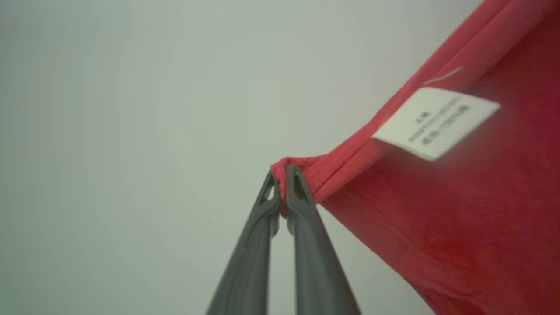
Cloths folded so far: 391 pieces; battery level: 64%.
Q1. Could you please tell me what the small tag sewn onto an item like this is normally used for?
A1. It normally gives information about the item, such as what it is made of or how to care for it.

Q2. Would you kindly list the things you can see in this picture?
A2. Gripper fingers, red fabric, a white label, a pale background.

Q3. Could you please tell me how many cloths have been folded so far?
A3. So far, 391 pieces have been folded.

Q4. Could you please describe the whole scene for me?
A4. A dark gray two-fingered gripper is pinching the corner of a piece of red fabric. A white label with dark printing is attached near the fabric's edge. The background is plain and pale, with a slight greenish tint.

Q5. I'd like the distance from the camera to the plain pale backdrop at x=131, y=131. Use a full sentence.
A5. Along the camera's viewing axis, the plain pale backdrop at x=131, y=131 is 34.5 centimeters out.

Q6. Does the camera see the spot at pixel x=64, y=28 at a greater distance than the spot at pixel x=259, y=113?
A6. Yes.

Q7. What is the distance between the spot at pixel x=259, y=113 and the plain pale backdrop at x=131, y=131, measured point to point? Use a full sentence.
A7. The segment joining the spot at pixel x=259, y=113 and the plain pale backdrop at x=131, y=131 has a length of 21.9 centimeters.

